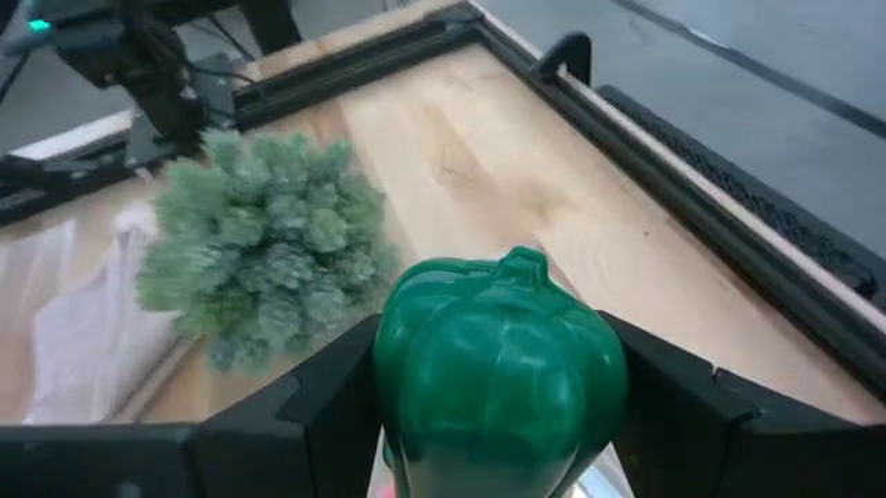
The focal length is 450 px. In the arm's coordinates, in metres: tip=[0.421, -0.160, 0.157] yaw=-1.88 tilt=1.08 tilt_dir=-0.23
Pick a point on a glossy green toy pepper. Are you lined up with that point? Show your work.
Glossy green toy pepper: at (500, 363)
Where the gripper would land if it went straight down: (487, 327)
Gap right in the image ≈ 0.003 m
Gap up in the image ≈ -0.024 m
Image right, in the arm's axes = (cos(yaw), sin(yaw)) = (cos(-1.88), sin(-1.88)) = (-0.304, -0.953)
Image up, in the arm's axes = (-sin(yaw), cos(yaw)) = (0.953, -0.304)
Move = gap right × image right + gap up × image up = 0.003 × (-0.304, -0.953) + (-0.024) × (0.953, -0.304) = (-0.024, 0.004) m
Target = tip + move = (0.421, -0.160) + (-0.024, 0.004) = (0.397, -0.156) m
Distance to move = √((-0.024)² + 0.004²) = 0.024 m
Lined up (within 0.02 m)? 0.024 ≥ 0.02, so no
